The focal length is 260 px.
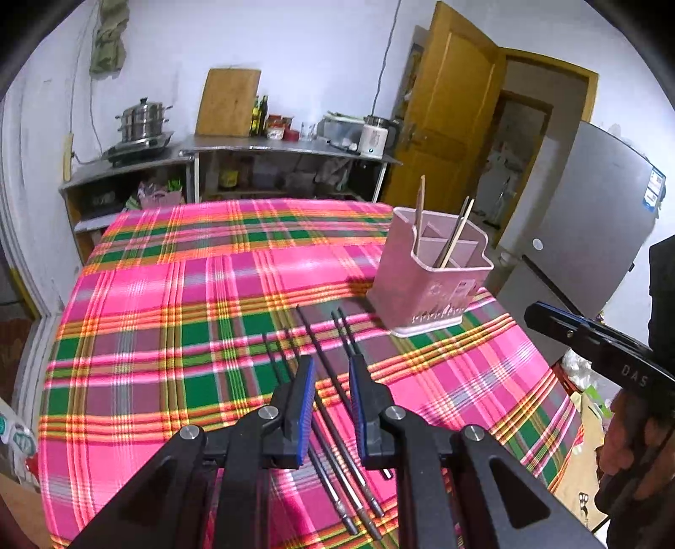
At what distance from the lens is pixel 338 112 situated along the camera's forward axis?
4.196 feet

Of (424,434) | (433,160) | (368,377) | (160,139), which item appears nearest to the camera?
(424,434)

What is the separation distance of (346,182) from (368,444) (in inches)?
72.24

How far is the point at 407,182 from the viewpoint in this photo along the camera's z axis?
1.568 meters

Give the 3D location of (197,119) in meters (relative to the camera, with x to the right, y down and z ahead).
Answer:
(-0.810, -1.036, 1.107)

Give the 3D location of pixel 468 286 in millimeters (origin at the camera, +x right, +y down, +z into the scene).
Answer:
(186, -12, 328)

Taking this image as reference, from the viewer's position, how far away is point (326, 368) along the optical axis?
281 mm

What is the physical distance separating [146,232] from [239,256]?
0.226 m

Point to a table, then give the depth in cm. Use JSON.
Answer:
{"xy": [177, 296], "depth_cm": 30.6}

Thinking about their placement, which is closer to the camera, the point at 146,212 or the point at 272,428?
the point at 272,428

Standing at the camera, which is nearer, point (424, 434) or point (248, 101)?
point (424, 434)

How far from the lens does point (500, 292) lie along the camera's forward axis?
45.27 inches

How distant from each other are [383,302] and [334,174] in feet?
4.845

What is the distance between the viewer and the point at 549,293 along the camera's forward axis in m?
0.872

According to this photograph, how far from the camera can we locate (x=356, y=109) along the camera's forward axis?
143.6cm

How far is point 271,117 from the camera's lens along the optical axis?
1.260 metres

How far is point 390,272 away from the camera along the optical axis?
1.105ft

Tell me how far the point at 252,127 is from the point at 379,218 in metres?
1.158
